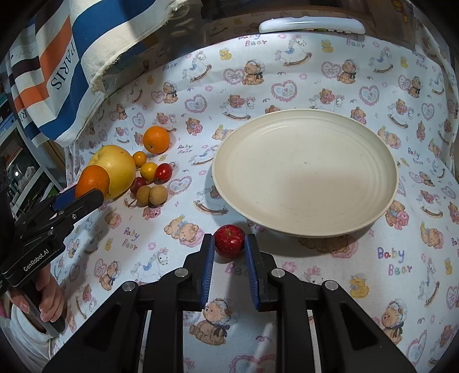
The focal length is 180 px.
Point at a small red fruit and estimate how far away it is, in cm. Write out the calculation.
Location: (228, 237)
Edge pixels: (229, 224), (229, 258)
Apparent size = 258 − 224 = 34 px
Real size ≈ 2.6 cm
Depth = focal length × real size / apparent size = 180 × 2.6 / 34 = 13.8 cm
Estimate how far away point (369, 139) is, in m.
0.15
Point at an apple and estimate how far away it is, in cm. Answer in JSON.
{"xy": [117, 161], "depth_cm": 21.3}
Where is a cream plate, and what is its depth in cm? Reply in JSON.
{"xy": [303, 172], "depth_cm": 16.7}
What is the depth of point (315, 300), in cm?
6.1
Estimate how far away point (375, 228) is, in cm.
11.0
